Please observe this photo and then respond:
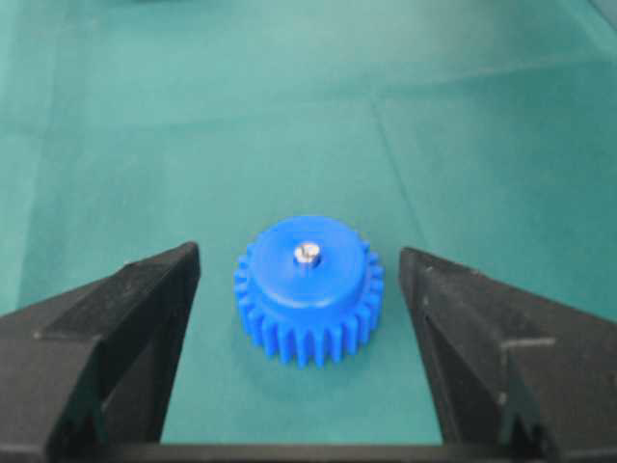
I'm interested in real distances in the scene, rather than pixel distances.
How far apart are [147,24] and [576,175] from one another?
14.42 inches

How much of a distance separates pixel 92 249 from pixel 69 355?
31.2cm

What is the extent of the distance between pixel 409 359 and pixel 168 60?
1.044 ft

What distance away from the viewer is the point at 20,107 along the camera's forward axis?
0.473 m

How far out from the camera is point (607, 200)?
39.9cm

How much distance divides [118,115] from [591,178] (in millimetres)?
336

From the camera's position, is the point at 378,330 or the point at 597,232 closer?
the point at 378,330

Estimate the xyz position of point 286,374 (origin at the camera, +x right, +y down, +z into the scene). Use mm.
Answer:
(-9, 70, 329)

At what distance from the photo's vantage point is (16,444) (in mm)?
78

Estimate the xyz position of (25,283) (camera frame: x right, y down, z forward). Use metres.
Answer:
(-0.166, 0.025, 0.371)

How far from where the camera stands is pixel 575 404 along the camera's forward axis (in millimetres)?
82

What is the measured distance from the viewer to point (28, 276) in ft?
1.229

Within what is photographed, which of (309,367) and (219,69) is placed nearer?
(309,367)

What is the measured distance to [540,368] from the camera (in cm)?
9.1

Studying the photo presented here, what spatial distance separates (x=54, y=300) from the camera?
0.359 feet

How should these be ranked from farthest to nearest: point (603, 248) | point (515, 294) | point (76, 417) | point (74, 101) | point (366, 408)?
1. point (74, 101)
2. point (603, 248)
3. point (366, 408)
4. point (515, 294)
5. point (76, 417)

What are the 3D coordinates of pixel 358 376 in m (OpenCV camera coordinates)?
(0.028, 0.071, 0.327)

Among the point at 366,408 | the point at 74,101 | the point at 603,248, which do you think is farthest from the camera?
the point at 74,101

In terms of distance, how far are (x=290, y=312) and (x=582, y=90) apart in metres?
0.306

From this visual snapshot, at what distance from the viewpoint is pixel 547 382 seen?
0.290 feet

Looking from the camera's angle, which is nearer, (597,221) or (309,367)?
(309,367)

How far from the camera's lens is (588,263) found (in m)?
0.368

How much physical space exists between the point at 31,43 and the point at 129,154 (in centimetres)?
17.2
